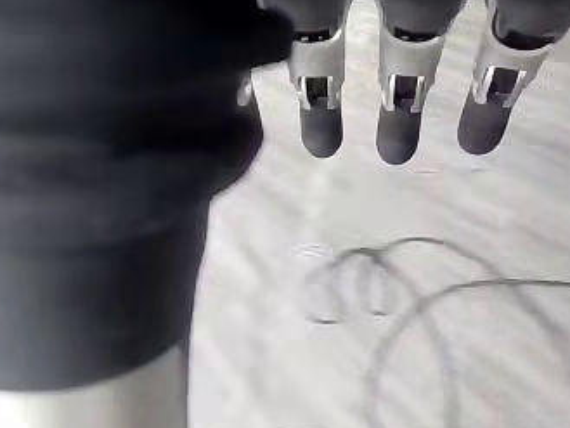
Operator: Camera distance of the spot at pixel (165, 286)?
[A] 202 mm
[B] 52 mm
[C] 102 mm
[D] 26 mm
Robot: [C]
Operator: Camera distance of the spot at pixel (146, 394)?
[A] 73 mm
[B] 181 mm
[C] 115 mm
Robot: [C]
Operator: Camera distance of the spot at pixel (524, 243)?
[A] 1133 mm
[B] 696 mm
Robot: [B]
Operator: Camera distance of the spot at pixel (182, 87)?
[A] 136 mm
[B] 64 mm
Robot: [B]
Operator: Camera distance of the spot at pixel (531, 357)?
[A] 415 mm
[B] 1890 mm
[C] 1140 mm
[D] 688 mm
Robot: [D]
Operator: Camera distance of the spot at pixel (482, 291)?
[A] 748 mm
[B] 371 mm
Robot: [A]
